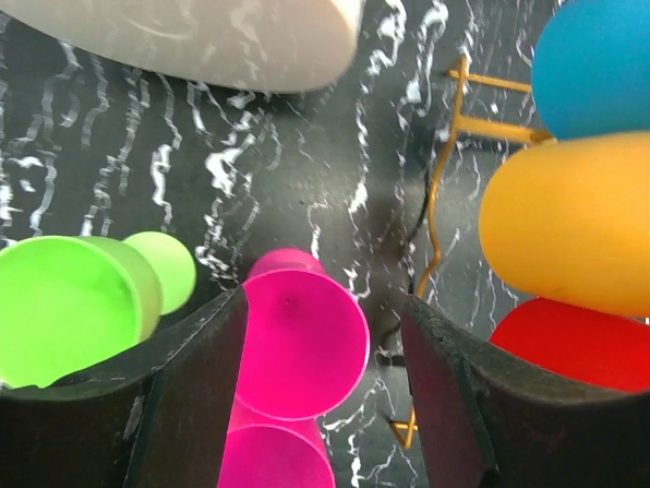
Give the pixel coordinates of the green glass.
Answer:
[62, 305]

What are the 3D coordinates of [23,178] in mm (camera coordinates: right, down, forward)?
(-256, -56, 359)

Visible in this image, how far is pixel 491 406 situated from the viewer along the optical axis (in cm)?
6.5

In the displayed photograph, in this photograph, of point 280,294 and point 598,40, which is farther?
point 280,294

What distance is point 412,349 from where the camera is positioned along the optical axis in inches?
4.87

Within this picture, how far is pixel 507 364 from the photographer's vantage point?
8.1 cm

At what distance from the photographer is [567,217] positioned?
0.164m

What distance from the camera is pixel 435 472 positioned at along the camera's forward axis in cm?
9.8

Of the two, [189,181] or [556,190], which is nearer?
[556,190]

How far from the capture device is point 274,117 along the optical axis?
14.85 inches

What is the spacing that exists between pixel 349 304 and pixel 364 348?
2.6 centimetres

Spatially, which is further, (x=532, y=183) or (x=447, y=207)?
(x=447, y=207)

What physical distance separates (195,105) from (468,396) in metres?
0.357

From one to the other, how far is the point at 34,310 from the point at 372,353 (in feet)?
0.891

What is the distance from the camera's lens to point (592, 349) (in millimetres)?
175

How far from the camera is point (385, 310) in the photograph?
40.0 cm

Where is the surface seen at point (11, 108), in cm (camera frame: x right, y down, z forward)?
(-26.4, -11.4, 35.5)

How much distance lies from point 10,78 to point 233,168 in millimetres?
198
